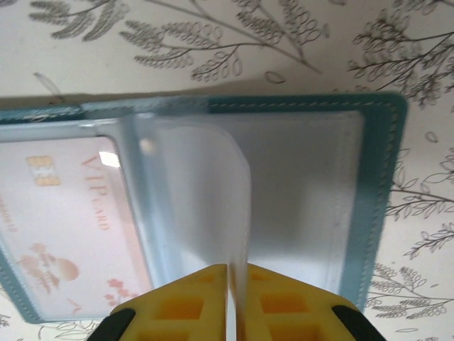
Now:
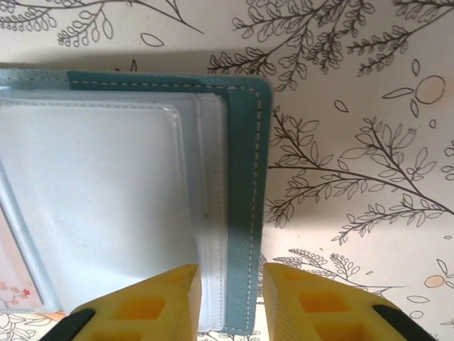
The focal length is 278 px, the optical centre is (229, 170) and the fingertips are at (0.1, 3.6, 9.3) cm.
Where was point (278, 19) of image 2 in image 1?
[388, 62]
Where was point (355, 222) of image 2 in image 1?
[428, 238]
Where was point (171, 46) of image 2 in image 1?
[290, 83]
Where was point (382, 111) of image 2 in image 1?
out of view
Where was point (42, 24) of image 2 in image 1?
[180, 62]
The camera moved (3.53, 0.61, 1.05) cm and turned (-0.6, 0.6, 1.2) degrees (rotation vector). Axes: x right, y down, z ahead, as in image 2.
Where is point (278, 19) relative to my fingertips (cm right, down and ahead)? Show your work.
Match in image 1: (388, 62)
Lens distortion: small
Without the rotation = (388, 62) rotated by (0.6, -0.6, -1.2) degrees = (382, 56)
Disparity in x = 382 - 278 = 104 px
Pixels from centre = 382 - 229 = 153 px
Depth = (focal length × move right - pixels from centre × move ahead) / disparity = (278 × 3.53 - 153 × 1.05) / 104 = (981.34 - 160.65) / 104 = 820.69 / 104 = 7.9 cm
Right of the camera = (x - centre x) × depth / focal length = (278 - 229) × 7.9 / 278 = 1.4 cm
Down from the camera = (y - centre y) × depth / focal length = (19 - 170) × 7.9 / 278 = -4.3 cm
From the fingertips = (right, down, depth) - fingertips = (1.4, -4.3, 7.9) - (0.1, 3.6, 9.3) = (1.3, -7.9, -1.4) cm
Between the fingers? no
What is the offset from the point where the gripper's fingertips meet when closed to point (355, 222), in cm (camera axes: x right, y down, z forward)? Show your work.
Match in image 1: (428, 238)
Lens distortion: small
Without the rotation = (428, 238) rotated by (0.6, -0.6, -1.2) degrees = (424, 230)
Disparity in x = 424 - 355 = 69 px
Pixels from centre = 424 - 229 = 195 px
Depth = (focal length × move right - pixels from centre × move ahead) / disparity = (278 × 3.53 - 195 × 1.05) / 69 = (981.34 - 204.75) / 69 = 776.59 / 69 = 11.3 cm
Right of the camera = (x - centre x) × depth / focal length = (355 - 229) × 11.3 / 278 = 5.1 cm
Down from the camera = (y - centre y) × depth / focal length = (222 - 170) × 11.3 / 278 = 2.1 cm
From the fingertips = (right, down, depth) - fingertips = (5.1, 2.1, 11.3) - (0.1, 3.6, 9.3) = (5.0, -1.5, 2.0) cm
Between the fingers? no
